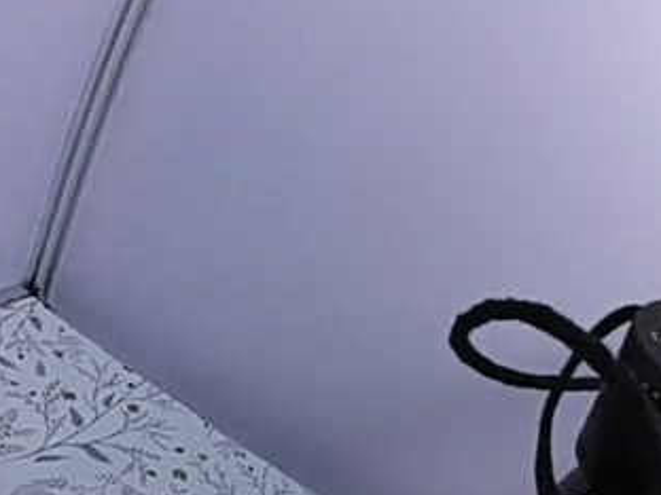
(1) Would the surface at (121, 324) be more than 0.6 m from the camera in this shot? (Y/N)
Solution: Y
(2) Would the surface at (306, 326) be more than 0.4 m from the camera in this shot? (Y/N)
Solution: Y
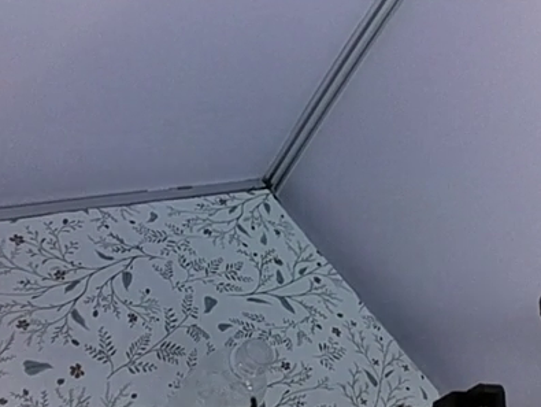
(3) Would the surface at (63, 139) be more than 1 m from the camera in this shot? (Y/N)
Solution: N
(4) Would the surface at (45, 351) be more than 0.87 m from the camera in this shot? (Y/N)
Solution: N
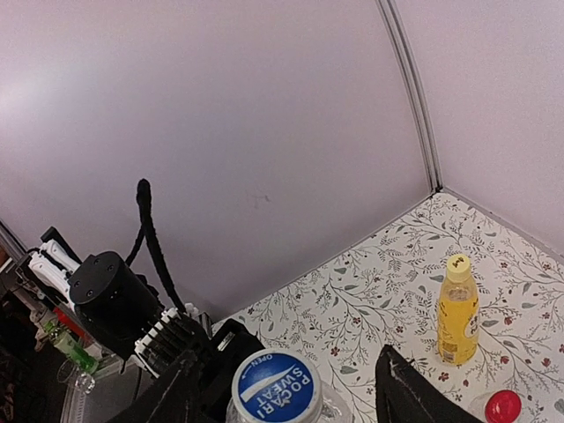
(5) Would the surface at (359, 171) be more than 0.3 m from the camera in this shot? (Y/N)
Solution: Y
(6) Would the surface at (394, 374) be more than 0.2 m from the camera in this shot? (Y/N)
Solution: N
